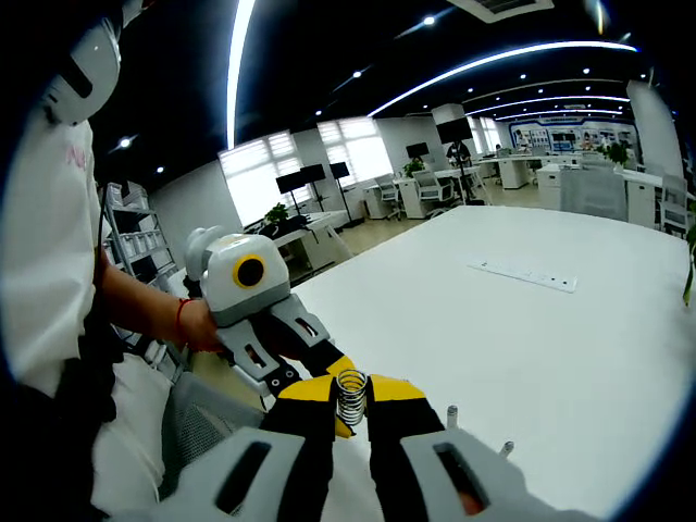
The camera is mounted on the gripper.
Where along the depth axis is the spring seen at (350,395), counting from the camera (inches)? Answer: About 4.0 inches
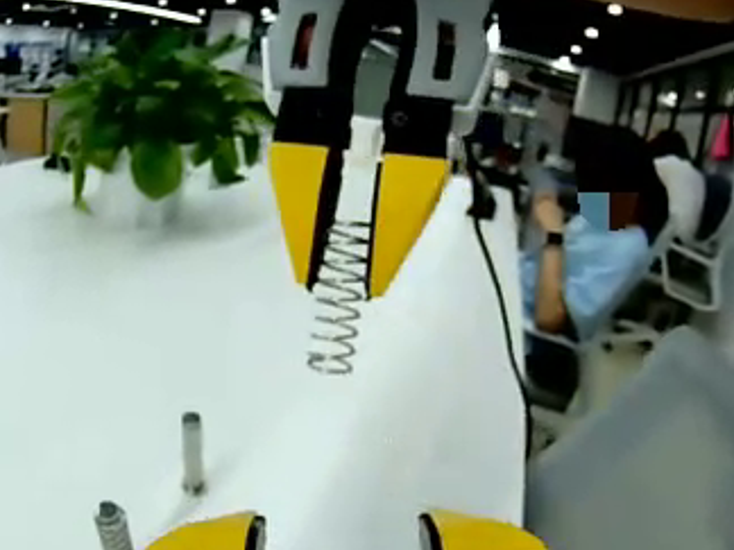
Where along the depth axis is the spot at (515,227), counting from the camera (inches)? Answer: About 45.7 inches
